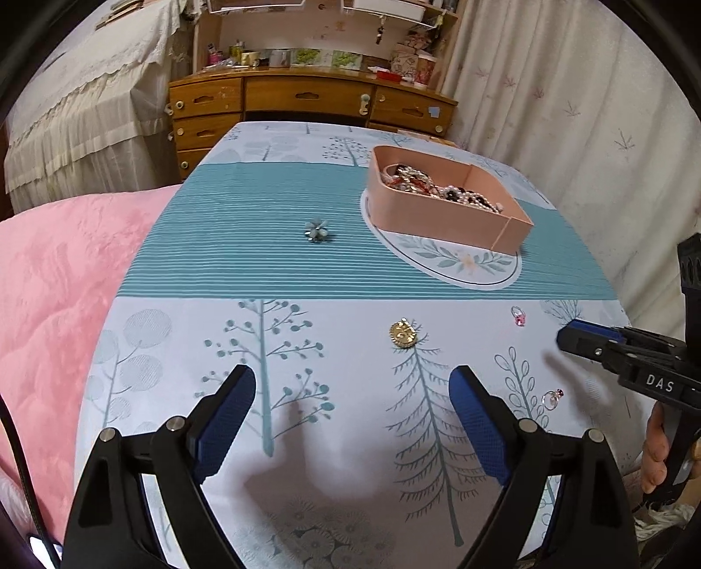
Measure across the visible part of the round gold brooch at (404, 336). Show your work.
True size: about 2.1 cm
Edges: (393, 324), (413, 346)
Size in pixels = sqrt((413 - 393)^2 + (346 - 324)^2) = 30 px
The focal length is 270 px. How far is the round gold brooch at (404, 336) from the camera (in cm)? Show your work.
Depth = focal length * true size / size in pixels = 270 * 2.1 / 30 = 18.9 cm
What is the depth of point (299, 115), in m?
0.870
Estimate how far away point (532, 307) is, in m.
0.228
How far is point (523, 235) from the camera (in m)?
0.250
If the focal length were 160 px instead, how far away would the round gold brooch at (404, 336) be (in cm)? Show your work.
Depth = focal length * true size / size in pixels = 160 * 2.1 / 30 = 11.2 cm
